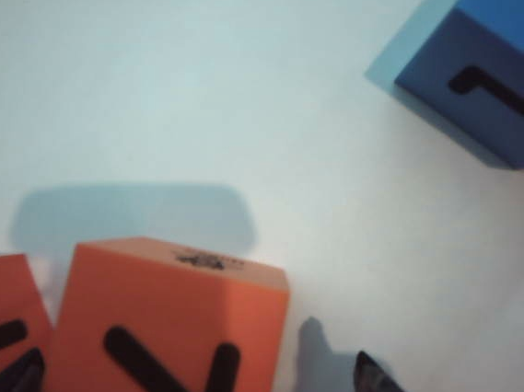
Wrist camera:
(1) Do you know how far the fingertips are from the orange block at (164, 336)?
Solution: 1.0 cm
